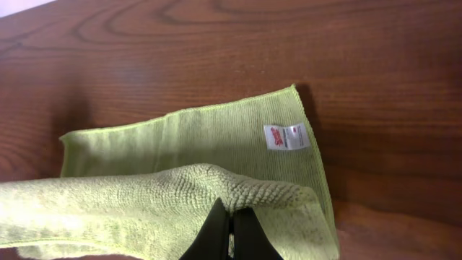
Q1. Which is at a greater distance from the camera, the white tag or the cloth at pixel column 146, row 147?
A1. I'd go with the cloth.

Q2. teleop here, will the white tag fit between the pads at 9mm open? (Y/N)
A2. N

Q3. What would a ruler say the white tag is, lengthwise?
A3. 34mm, roughly.

